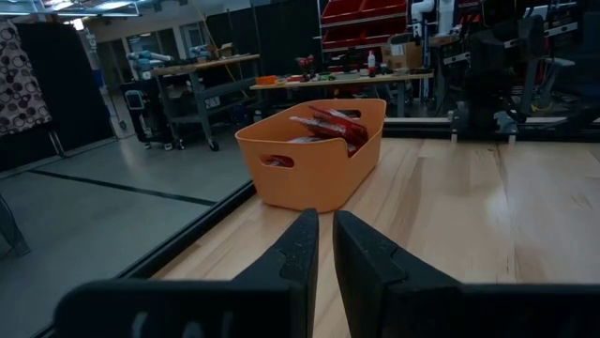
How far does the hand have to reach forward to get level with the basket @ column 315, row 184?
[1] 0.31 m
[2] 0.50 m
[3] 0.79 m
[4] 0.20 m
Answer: 1
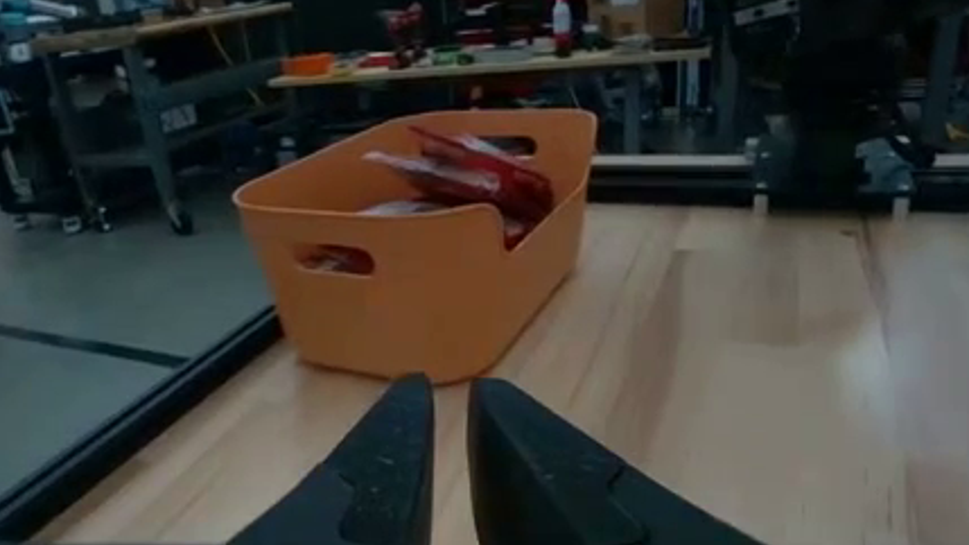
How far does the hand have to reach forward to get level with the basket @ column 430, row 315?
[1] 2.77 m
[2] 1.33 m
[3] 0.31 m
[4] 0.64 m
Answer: 3
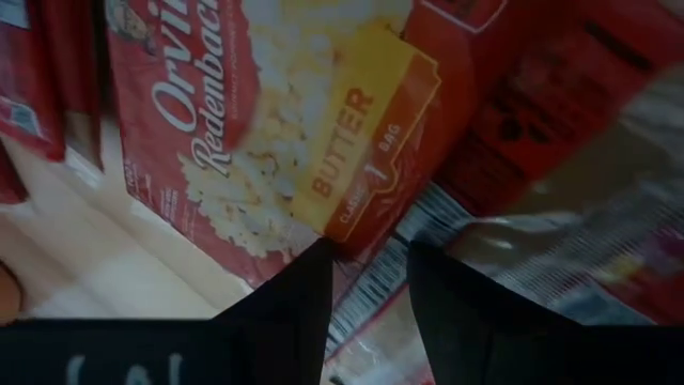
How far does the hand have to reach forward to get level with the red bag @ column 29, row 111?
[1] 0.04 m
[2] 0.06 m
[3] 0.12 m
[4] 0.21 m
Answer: 1
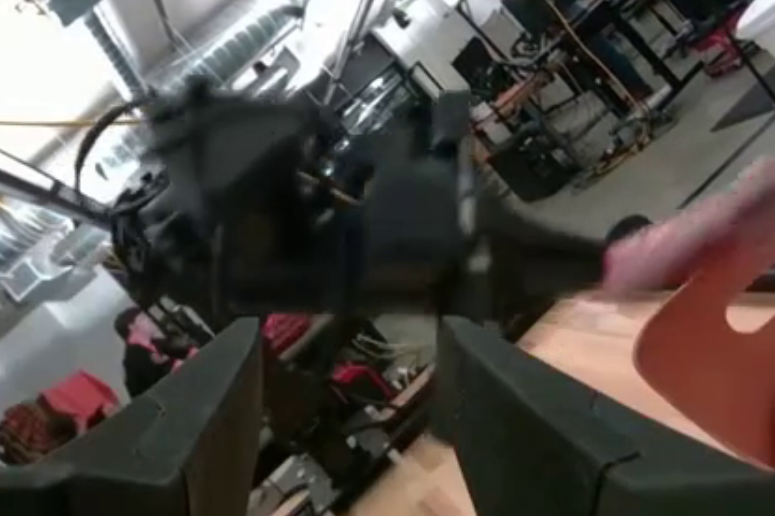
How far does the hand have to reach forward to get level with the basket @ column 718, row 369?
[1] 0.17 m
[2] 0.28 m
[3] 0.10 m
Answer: 1
